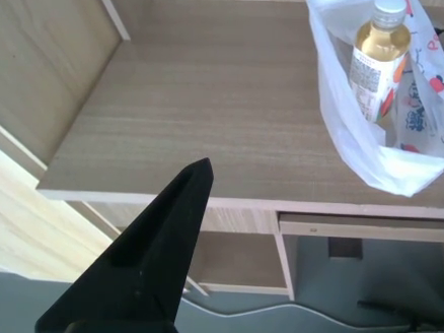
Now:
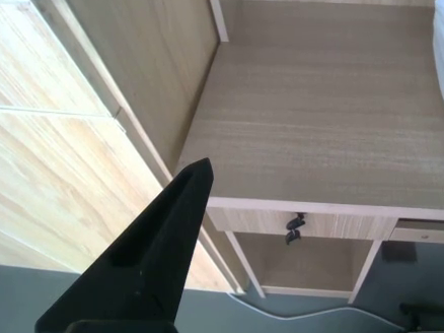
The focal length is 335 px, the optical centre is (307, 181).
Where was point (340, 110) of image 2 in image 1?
[223, 105]
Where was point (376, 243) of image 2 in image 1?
[277, 237]
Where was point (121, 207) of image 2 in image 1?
[14, 203]
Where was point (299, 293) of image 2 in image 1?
[240, 290]
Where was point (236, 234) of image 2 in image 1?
hidden
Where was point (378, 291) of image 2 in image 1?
[321, 288]
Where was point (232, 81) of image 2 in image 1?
[125, 79]
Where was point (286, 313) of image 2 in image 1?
[228, 310]
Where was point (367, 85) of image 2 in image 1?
[257, 81]
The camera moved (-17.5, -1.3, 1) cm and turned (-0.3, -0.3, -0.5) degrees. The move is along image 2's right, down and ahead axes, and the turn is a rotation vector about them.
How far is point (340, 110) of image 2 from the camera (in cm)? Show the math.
Match in image 1: (223, 105)
Lens distortion: small
With the camera's turn undone = (223, 105) rotated by (0.3, 0.3, 0.5) degrees = (225, 103)
Parallax in x = 225 - 340 = -115 px
Pixels from centre = 225 - 307 = -82 px
Depth = (focal length × move right - pixels from centre × move ahead) / parallax = (335 × (-17.5) - (-82) × 1) / (-115) = (-5862.5 - (-82)) / (-115) = -5780.5 / (-115) = 50.3 cm
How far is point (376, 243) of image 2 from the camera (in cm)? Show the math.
Match in image 1: (277, 237)
Lens distortion: small
With the camera's turn undone = (277, 237) rotated by (0.3, 0.3, 0.5) degrees = (278, 235)
Parallax in x = 278 - 376 = -98 px
Pixels from centre = 278 - 307 = -29 px
Depth = (focal length × move right - pixels from centre × move ahead) / parallax = (335 × (-17.5) - (-29) × 1) / (-98) = (-5862.5 - (-29)) / (-98) = -5833.5 / (-98) = 59.5 cm
